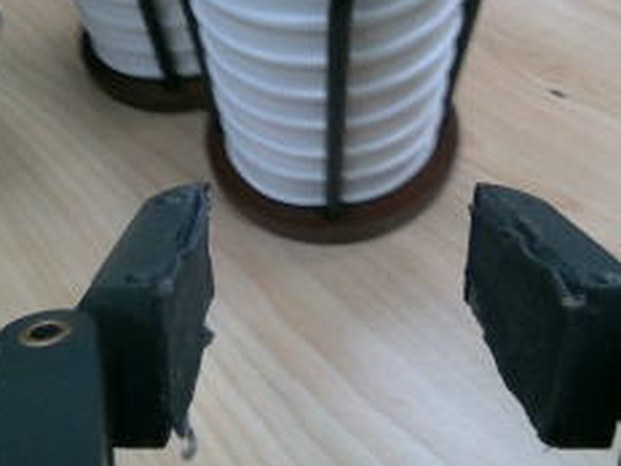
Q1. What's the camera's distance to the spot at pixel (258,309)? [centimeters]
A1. 21.6 cm.

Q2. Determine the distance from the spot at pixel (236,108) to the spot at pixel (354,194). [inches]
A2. 2.1 in.

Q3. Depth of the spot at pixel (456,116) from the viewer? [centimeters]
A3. 23.8 cm.

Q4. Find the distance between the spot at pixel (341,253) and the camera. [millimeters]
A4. 226 mm.

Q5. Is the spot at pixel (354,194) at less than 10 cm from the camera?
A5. No.

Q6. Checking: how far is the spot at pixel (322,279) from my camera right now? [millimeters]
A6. 221 mm.

